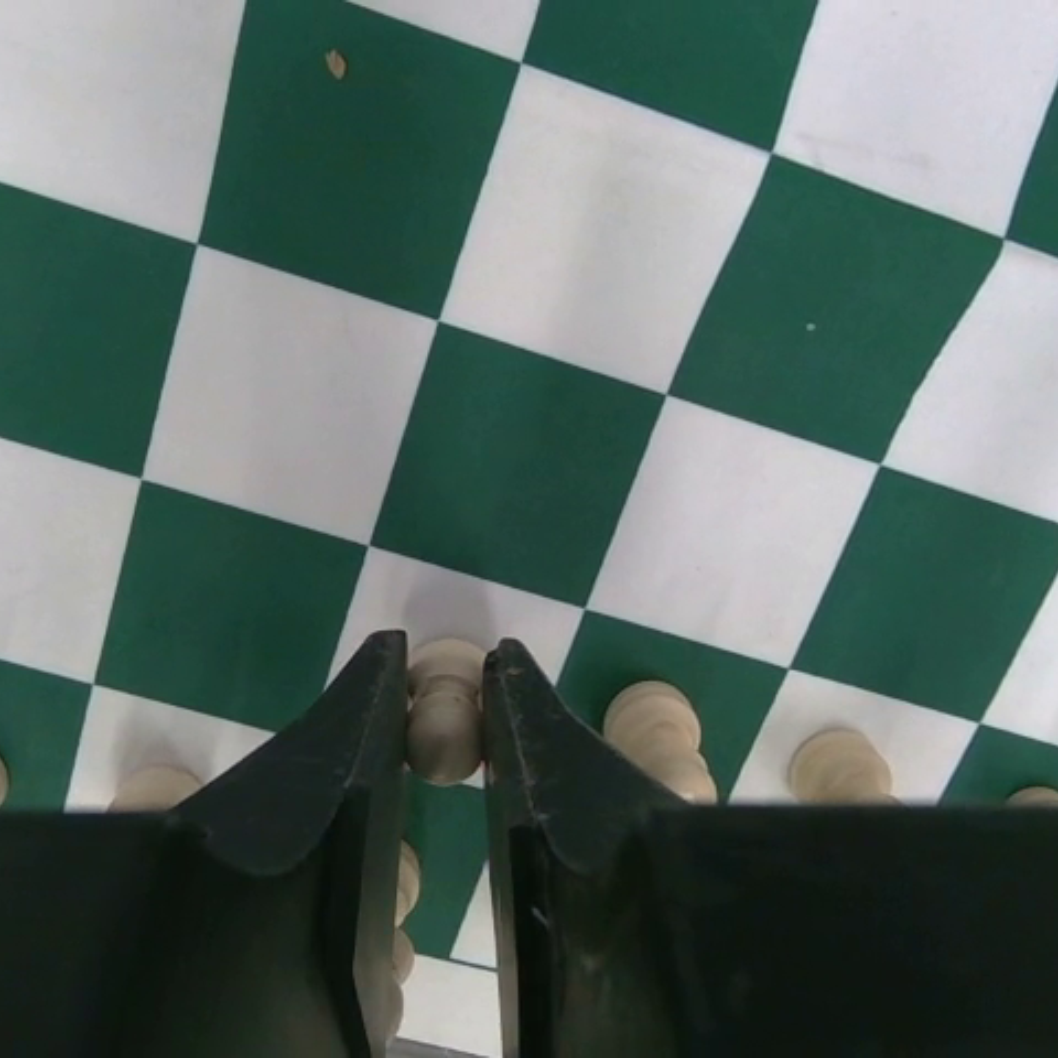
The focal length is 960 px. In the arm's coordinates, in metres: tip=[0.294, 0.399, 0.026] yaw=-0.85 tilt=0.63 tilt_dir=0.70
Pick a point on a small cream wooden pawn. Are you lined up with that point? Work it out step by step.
Small cream wooden pawn: at (649, 721)
Going straight down, the gripper lands at: (440, 656)
Gap right in the picture ≈ 0.034 m
Gap up in the picture ≈ -0.013 m
Picture right, in the arm's axes = (cos(yaw), sin(yaw)) = (cos(-0.85), sin(-0.85)) = (0.660, -0.751)
Picture up, in the arm's axes = (-sin(yaw), cos(yaw)) = (0.751, 0.660)
Move = gap right × picture right + gap up × picture up = 0.034 × (0.660, -0.751) + (-0.013) × (0.751, 0.660) = (0.013, -0.034) m
Target = tip + move = (0.294, 0.399) + (0.013, -0.034) = (0.307, 0.365) m
Length of the move = √(0.013² + (-0.034)²) = 0.036 m
Lined up (within 0.02 m)? 0.036 ≥ 0.02, so no
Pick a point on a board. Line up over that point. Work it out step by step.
Board: at (785, 353)
Going straight down, the gripper lands at: (440, 656)
Gap right in the picture ≈ 0.054 m
Gap up in the picture ≈ 0.046 m
Picture right, in the arm's axes = (cos(yaw), sin(yaw)) = (cos(-0.85), sin(-0.85)) = (0.660, -0.751)
Picture up, in the arm's axes = (-sin(yaw), cos(yaw)) = (0.751, 0.660)
Move = gap right × picture right + gap up × picture up = 0.054 × (0.660, -0.751) + 0.046 × (0.751, 0.660) = (0.070, -0.010) m
Target = tip + move = (0.294, 0.399) + (0.070, -0.010) = (0.364, 0.389) m
Length of the move = √(0.070² + (-0.010)²) = 0.071 m
Lined up before the move (within 0.02 m)? 0.071 ≥ 0.02, so no
